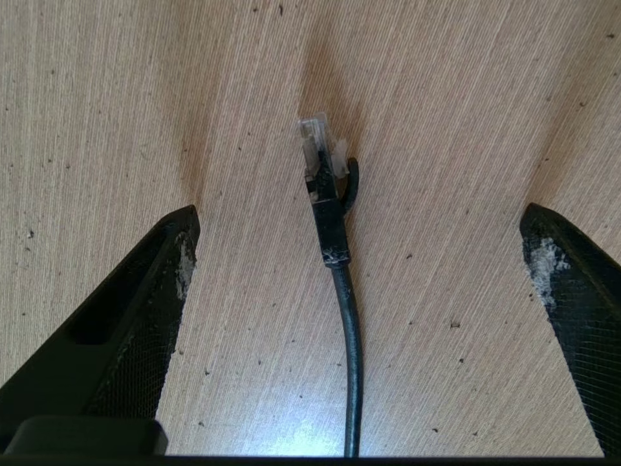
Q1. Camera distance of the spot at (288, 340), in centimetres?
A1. I'd estimate 13.1 centimetres.

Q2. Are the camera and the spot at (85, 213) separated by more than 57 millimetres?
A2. yes

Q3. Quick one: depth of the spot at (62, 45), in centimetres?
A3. I'd say 10.2 centimetres.

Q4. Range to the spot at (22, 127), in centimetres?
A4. Roughly 11.1 centimetres from the viewpoint.

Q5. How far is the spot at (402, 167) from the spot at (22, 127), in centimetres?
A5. It's about 9.7 centimetres.

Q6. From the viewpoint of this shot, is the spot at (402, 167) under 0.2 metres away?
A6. yes

